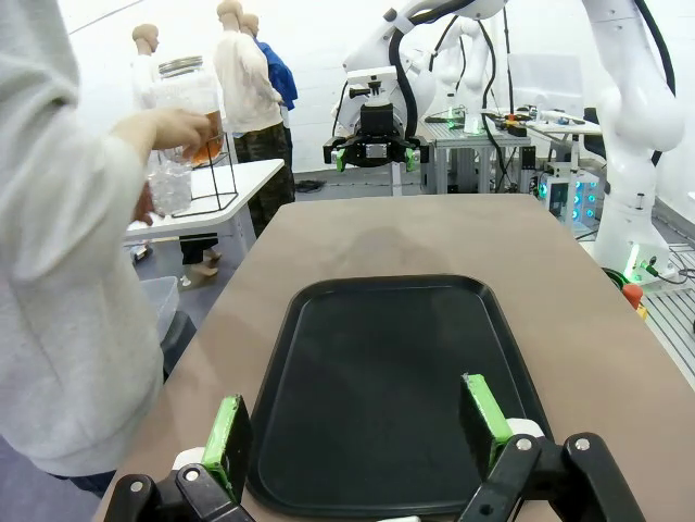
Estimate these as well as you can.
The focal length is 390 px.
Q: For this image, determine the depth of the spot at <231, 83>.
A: 189.1 cm
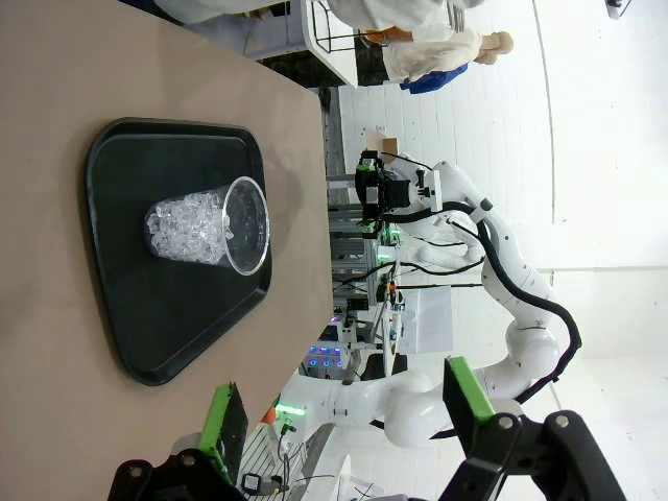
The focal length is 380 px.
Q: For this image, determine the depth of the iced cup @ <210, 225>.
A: 31.6 cm
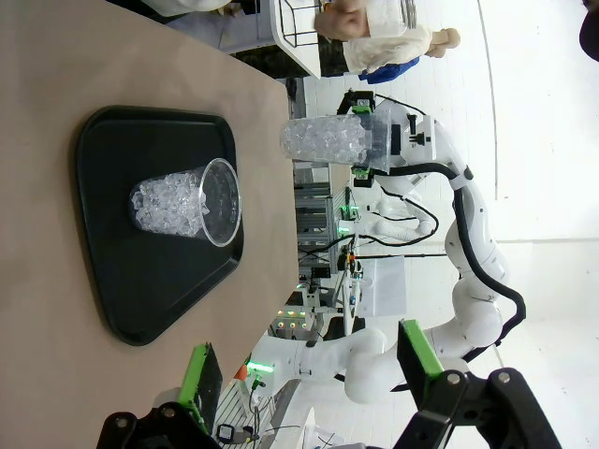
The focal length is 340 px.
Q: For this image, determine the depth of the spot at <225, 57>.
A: 52.9 cm
